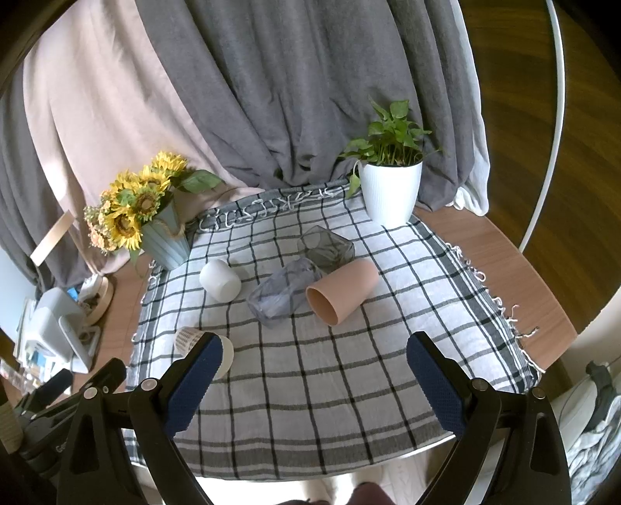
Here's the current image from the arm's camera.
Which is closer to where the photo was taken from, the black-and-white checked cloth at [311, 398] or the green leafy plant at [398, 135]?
black-and-white checked cloth
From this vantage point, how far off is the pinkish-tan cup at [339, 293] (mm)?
336
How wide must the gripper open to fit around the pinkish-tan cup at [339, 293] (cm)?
6.4
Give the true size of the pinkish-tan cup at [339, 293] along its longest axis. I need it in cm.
12.1
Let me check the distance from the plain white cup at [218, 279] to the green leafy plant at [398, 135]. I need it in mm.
412
